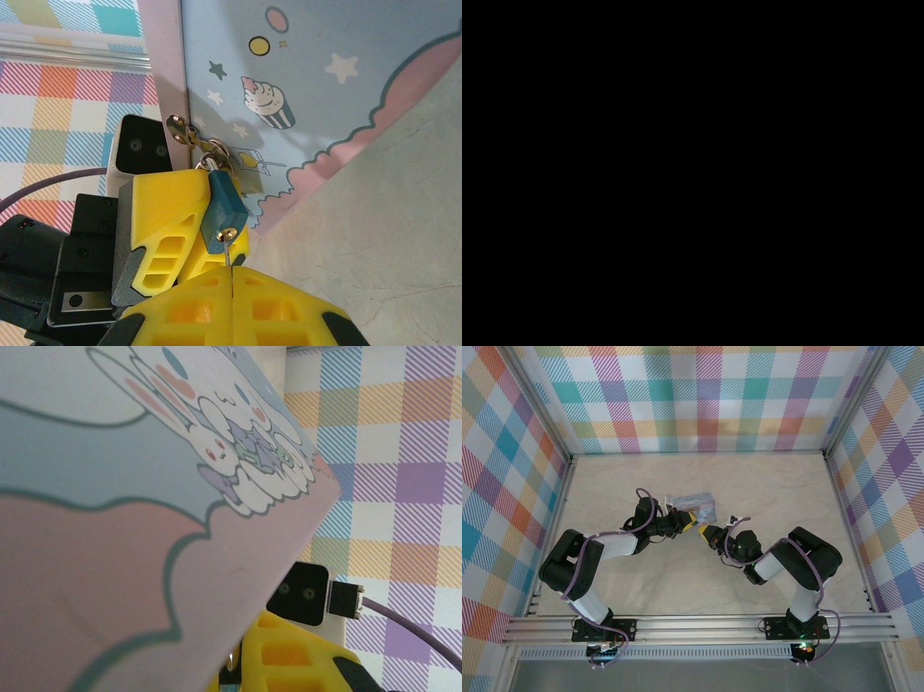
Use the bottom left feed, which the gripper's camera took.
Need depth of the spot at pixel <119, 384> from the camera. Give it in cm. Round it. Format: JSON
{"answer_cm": 6}
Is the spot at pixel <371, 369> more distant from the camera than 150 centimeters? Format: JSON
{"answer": false}
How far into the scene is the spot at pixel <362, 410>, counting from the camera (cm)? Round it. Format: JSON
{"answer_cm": 64}
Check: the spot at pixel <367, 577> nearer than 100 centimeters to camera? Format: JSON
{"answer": true}
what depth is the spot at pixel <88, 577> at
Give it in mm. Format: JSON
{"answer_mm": 40}
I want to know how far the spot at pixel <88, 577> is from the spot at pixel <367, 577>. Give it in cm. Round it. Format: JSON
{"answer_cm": 71}
